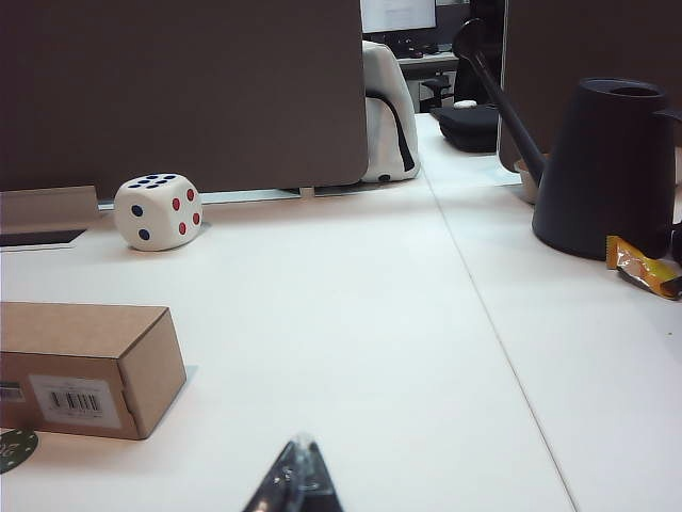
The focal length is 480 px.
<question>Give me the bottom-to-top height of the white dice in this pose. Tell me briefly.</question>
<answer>Its top is 8.1 centimeters up.</answer>
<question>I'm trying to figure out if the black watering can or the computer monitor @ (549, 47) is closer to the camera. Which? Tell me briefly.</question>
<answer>The black watering can is nearer.</answer>
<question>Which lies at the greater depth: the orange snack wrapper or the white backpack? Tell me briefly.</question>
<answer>That would be the white backpack.</answer>
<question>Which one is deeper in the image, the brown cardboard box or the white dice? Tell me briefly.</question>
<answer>I think the white dice.</answer>
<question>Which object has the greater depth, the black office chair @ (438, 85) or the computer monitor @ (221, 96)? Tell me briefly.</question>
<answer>The black office chair, it's more distant.</answer>
